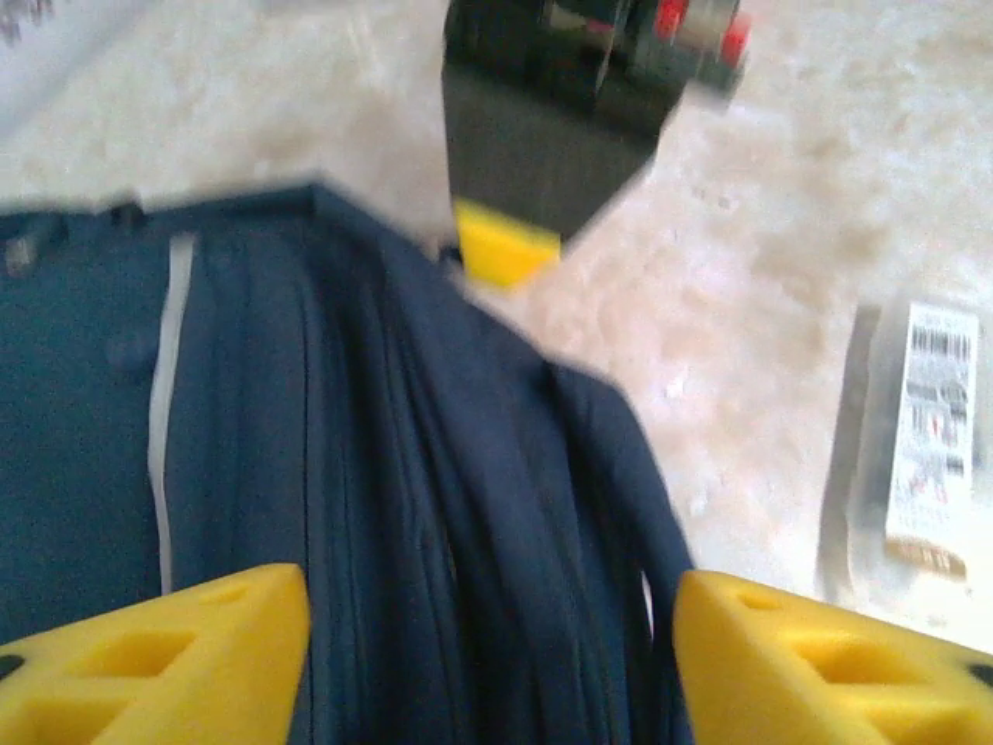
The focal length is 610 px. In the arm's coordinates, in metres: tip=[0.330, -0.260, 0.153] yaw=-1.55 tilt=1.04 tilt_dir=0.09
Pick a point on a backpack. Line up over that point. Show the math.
Backpack: pixel (250, 381)
Going straight down, the gripper lands at: (538, 698)
Gap right in the image ≈ -0.090 m
Gap up in the image ≈ 0.090 m
Image right, in the arm's axes = (cos(yaw), sin(yaw)) = (cos(-1.55), sin(-1.55)) = (0.021, -1.000)
Image up, in the arm's axes = (-sin(yaw), cos(yaw)) = (1.000, 0.021)
Move = gap right × image right + gap up × image up = -0.090 × (0.021, -1.000) + 0.090 × (1.000, 0.021) = (0.088, 0.092) m
Goal = tip + move = (0.330, -0.260) + (0.088, 0.092) = (0.418, -0.168) m
Distance to move = √(0.088² + 0.092²) = 0.127 m
Lined up to begin with (within 0.02 m)? 0.127 ≥ 0.02, so no
